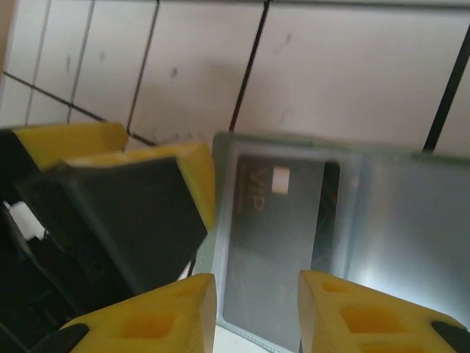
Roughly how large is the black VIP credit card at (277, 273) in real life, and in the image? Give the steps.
Real size ≈ 9.0 cm
Opposite edges: (271, 342), (288, 159)
Size in pixels = √((288 − 271)² + (342 − 159)²) = 184 px
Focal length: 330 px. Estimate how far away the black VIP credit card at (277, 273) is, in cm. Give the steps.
Distance from the camera = focal length × real size ÷ size in pixels = 330 × 9.0 ÷ 184 = 16.1 cm
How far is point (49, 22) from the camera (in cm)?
35.1
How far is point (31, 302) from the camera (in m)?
0.114
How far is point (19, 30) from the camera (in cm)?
40.4
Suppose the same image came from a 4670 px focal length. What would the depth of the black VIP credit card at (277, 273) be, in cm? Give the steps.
Distance from the camera = focal length × real size ÷ size in pixels = 4670 × 9.0 ÷ 184 = 228.4 cm
